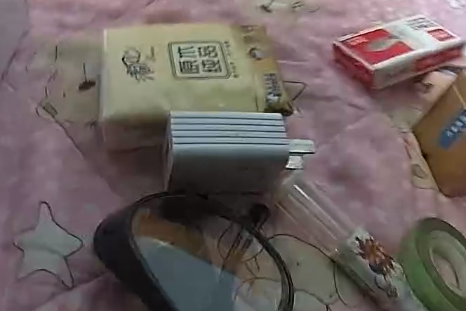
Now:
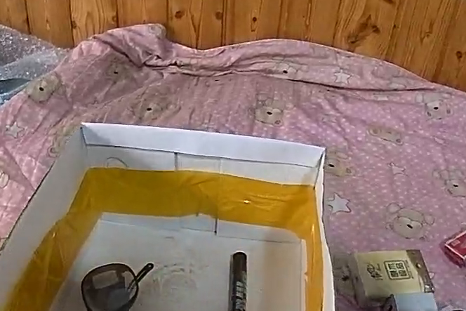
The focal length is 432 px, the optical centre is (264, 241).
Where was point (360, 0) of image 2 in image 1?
out of view
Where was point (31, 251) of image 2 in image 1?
out of view
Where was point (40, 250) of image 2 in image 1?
out of view
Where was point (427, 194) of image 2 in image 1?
out of view
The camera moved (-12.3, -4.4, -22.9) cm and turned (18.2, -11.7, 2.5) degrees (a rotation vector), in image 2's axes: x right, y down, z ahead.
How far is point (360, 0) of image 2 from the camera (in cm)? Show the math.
Same point in image 1: out of view, so can't triangulate
Estimated depth ≈ 59.0 cm
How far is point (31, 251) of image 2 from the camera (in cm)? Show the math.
Same point in image 1: out of view, so can't triangulate
Estimated depth ≈ 29.2 cm
